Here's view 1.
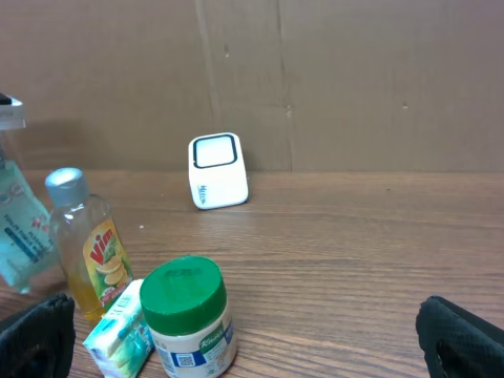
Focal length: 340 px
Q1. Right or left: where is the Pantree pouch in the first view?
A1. left

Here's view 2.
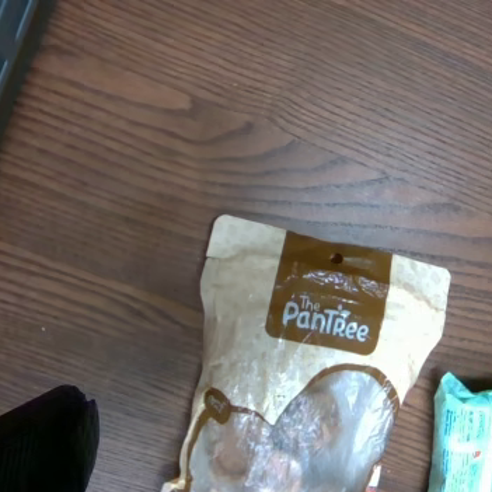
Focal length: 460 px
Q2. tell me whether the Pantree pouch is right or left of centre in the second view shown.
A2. right

